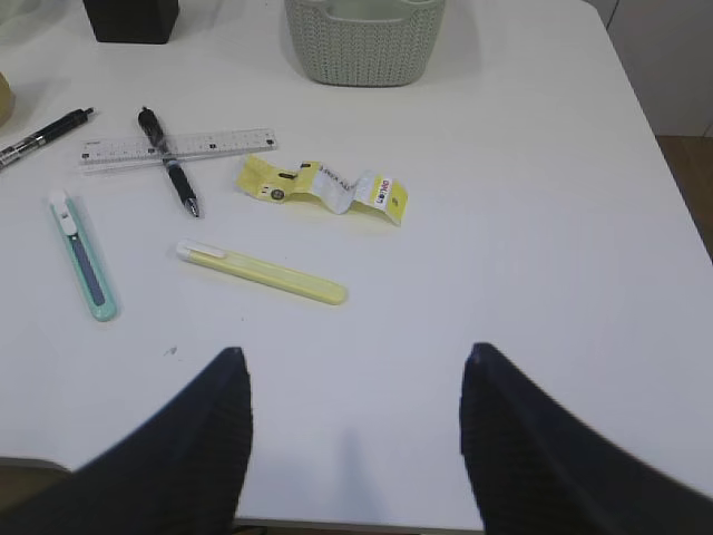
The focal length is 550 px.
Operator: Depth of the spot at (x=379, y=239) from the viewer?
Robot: About 42.6 cm from the camera.
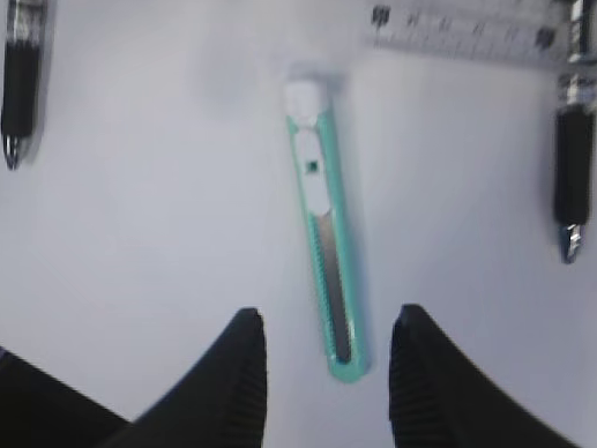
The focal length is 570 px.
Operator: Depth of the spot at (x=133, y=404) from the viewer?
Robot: About 28.0 cm from the camera.
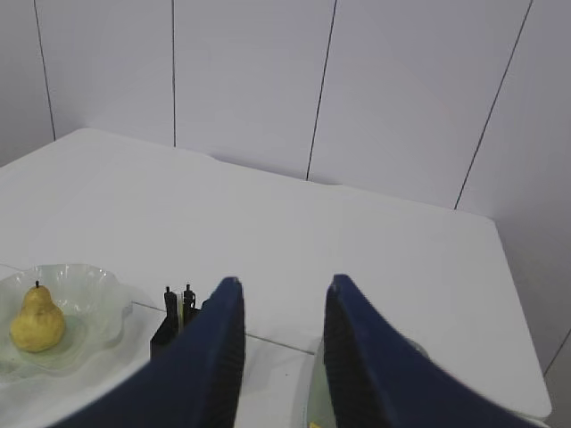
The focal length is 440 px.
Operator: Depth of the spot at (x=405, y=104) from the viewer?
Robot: About 102.3 cm from the camera.
